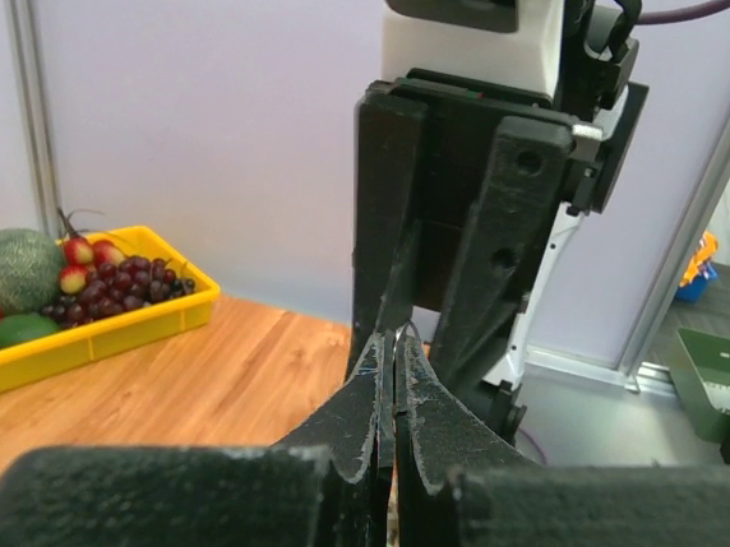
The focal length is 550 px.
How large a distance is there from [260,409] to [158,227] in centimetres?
43.4

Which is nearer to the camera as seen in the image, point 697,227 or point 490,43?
point 490,43

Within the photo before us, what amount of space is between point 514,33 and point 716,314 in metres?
3.418

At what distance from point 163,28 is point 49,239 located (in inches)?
13.49

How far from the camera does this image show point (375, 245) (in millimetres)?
187

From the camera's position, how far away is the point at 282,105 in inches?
32.74

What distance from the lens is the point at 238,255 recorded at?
0.959 meters

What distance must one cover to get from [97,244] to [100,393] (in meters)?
0.238

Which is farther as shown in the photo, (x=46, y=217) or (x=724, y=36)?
(x=46, y=217)

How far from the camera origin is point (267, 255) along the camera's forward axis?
946 mm

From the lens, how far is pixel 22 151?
0.925 meters

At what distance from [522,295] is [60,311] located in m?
0.704

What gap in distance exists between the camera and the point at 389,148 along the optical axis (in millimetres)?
175

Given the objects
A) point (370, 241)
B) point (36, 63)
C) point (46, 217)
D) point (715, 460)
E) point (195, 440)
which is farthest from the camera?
point (46, 217)

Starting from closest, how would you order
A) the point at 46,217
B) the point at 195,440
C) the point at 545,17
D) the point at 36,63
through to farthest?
1. the point at 545,17
2. the point at 195,440
3. the point at 36,63
4. the point at 46,217

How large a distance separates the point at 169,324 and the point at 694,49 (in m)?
0.782

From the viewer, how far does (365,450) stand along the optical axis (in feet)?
0.247

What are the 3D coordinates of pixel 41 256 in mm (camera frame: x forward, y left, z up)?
(741, 420, 21)

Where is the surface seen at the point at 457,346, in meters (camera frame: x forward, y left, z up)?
(0.179, -0.030, -0.024)

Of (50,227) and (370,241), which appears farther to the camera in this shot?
(50,227)

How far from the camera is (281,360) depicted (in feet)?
2.592

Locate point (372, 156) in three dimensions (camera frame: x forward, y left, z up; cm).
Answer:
(17.8, -0.3, 3.8)

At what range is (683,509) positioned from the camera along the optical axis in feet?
0.101
